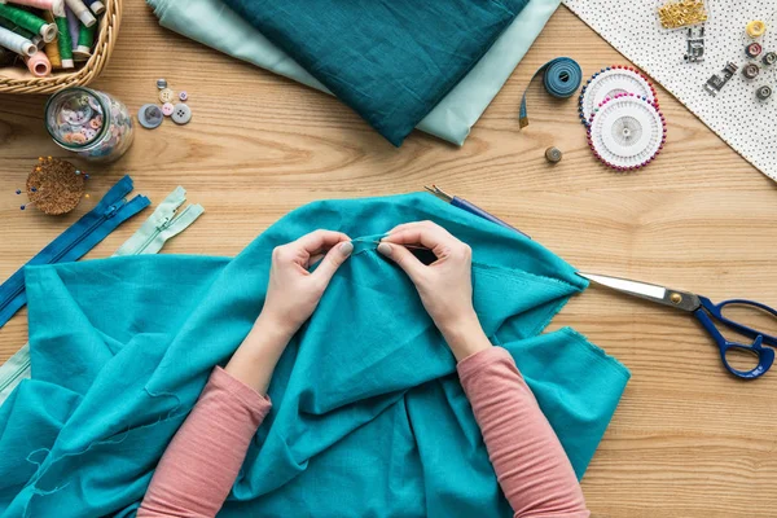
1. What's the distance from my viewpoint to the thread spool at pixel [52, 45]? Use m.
approximately 0.982m
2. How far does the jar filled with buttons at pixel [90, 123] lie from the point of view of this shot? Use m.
approximately 0.980m
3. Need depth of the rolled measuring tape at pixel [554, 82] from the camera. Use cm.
approximately 102.2cm
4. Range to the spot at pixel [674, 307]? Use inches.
approximately 40.6in
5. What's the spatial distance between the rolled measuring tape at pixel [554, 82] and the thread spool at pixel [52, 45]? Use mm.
approximately 523mm
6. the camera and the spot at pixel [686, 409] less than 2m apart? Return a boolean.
true
